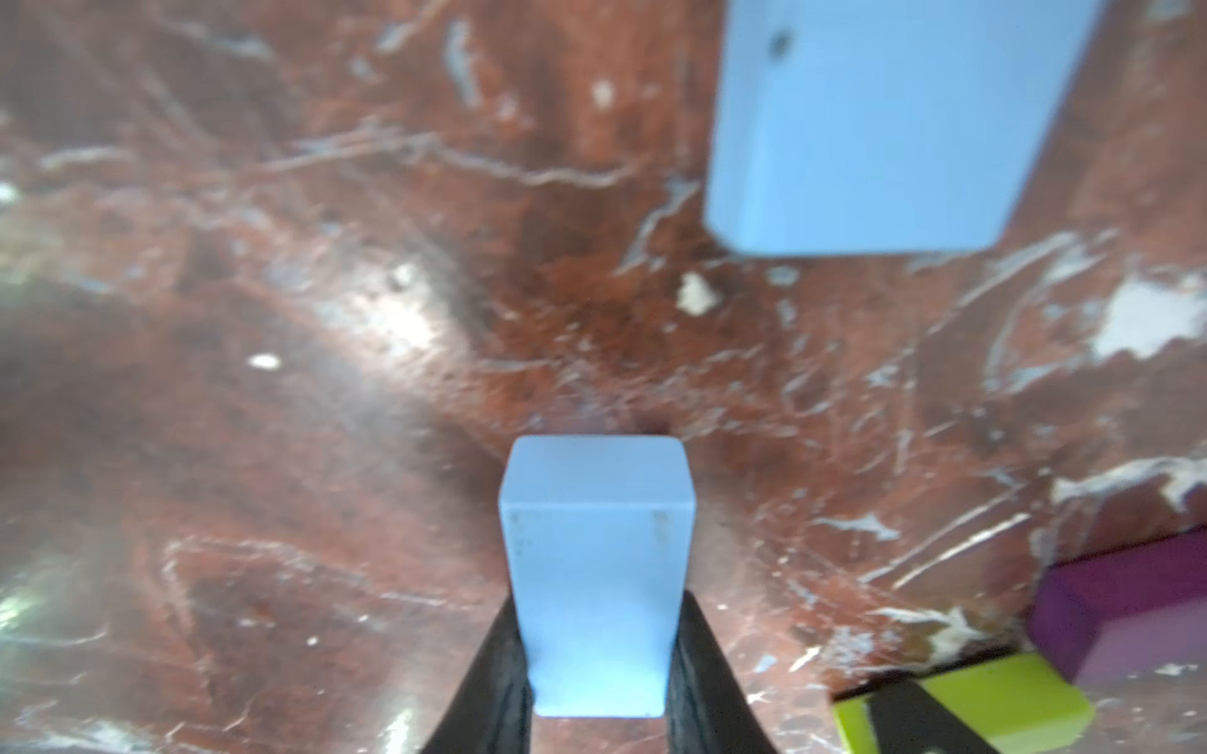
In this image, is the light blue block at pixel (597,498) narrower than 1.6 cm? Answer in JSON.
Answer:
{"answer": false}
